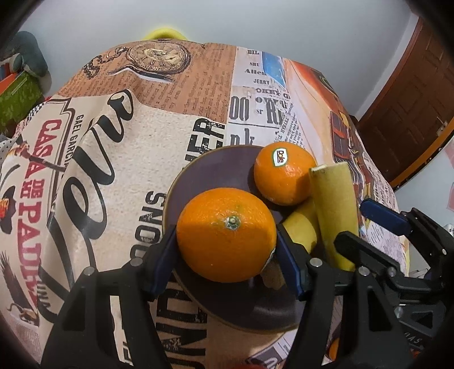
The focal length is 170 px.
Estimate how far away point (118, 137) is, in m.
0.17
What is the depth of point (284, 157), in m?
0.15
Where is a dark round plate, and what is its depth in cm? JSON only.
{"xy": [246, 305], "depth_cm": 10.6}
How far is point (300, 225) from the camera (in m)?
0.13
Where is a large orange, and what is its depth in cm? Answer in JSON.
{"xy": [226, 228], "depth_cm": 8.8}
